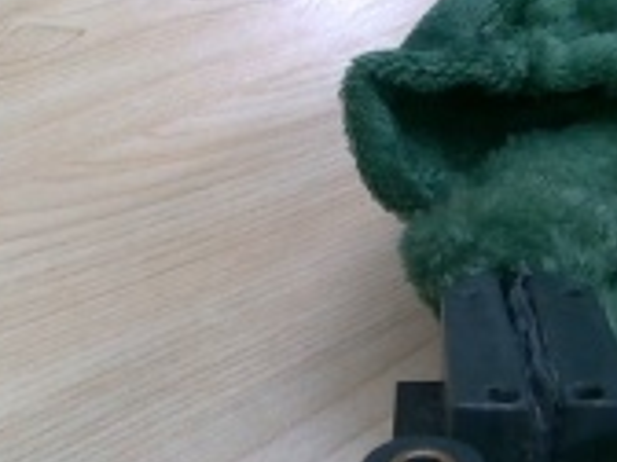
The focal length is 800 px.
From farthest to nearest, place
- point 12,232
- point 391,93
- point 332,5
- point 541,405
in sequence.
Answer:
point 332,5
point 12,232
point 391,93
point 541,405

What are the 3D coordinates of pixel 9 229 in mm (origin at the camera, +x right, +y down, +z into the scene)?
(-78, 0, 227)

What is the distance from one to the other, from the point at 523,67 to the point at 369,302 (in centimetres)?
9.0

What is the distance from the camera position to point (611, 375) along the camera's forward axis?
75mm

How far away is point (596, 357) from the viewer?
78 millimetres

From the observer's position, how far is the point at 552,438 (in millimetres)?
74

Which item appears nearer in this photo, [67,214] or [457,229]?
[457,229]

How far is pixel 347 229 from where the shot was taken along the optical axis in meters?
0.226

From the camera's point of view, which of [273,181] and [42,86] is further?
[42,86]

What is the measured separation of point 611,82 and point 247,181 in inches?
4.60

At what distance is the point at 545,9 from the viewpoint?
0.156m

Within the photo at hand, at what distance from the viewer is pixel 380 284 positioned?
0.215 meters

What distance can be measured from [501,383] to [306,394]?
124mm

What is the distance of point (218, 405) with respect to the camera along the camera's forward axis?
0.196 meters

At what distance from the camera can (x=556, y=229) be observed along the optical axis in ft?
0.346

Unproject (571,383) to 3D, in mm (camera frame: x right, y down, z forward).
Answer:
(26, 15, 74)

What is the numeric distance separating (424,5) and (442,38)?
139 mm

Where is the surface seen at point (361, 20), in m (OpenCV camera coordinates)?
(0.019, -0.071, 0.277)

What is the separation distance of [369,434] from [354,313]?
34mm

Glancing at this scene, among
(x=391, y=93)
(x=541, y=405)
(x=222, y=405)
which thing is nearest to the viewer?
(x=541, y=405)

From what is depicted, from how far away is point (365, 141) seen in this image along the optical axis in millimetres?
145

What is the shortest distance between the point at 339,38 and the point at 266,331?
112 mm

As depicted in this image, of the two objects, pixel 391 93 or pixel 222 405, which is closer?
pixel 391 93
